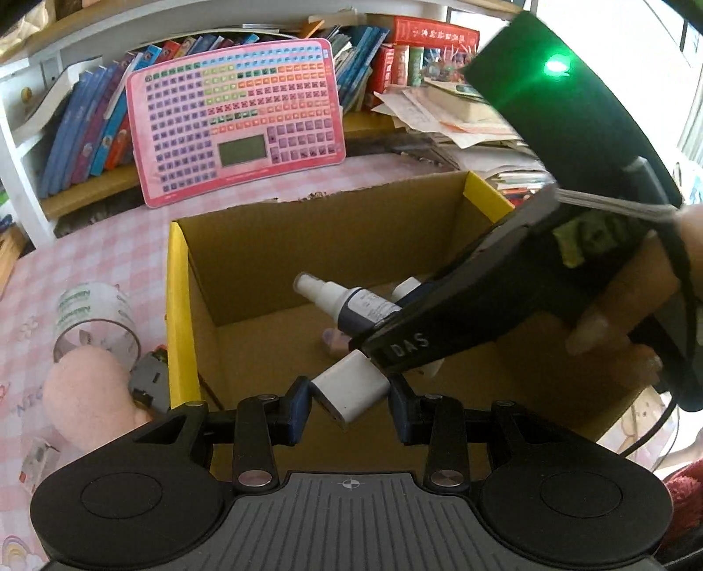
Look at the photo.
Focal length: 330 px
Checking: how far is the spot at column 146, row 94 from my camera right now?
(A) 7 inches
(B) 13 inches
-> (B) 13 inches
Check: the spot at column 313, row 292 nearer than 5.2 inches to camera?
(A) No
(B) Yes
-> (A) No
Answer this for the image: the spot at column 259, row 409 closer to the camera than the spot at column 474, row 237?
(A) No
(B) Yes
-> (B) Yes
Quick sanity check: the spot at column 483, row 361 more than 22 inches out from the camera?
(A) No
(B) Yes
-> (A) No
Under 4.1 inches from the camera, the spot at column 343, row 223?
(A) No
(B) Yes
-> (A) No
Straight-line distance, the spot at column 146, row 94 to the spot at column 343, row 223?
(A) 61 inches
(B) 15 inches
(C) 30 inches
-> (B) 15 inches
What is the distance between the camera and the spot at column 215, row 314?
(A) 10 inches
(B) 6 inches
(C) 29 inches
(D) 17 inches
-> (A) 10 inches
